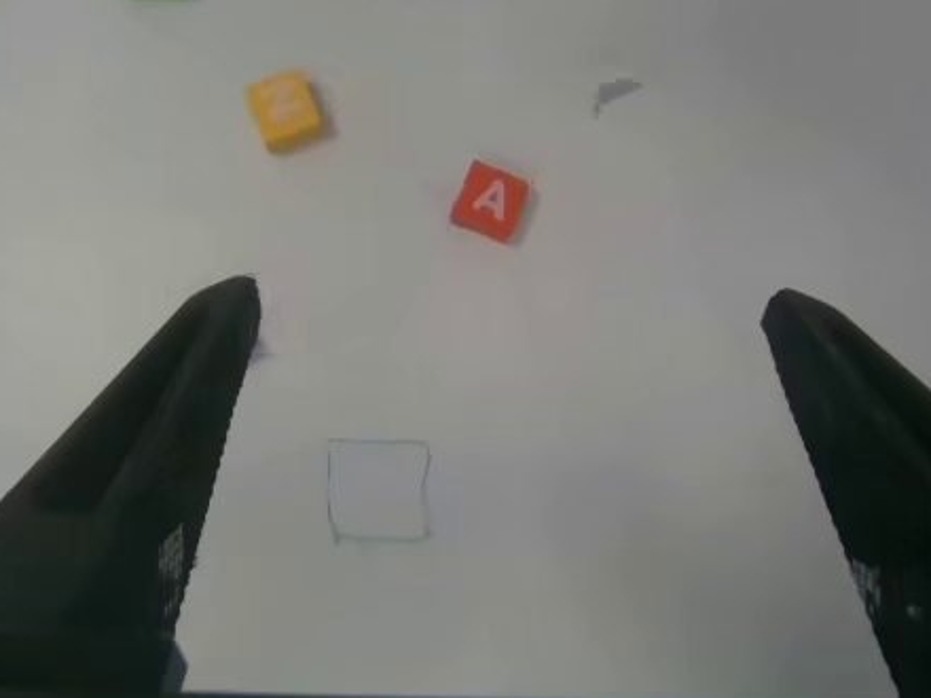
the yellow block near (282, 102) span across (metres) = 0.029
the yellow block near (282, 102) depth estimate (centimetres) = 32.6
